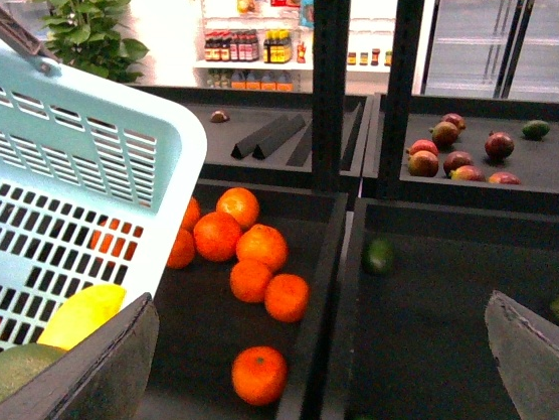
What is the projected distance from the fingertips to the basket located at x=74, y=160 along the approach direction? Approximately 27.9 centimeters.
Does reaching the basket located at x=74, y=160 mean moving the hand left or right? That's left.
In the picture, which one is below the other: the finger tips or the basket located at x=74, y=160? In the picture, the finger tips are below the basket located at x=74, y=160.
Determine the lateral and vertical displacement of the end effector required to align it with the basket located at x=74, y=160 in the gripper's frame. It's 20.6 centimeters left and 7.8 centimeters down.
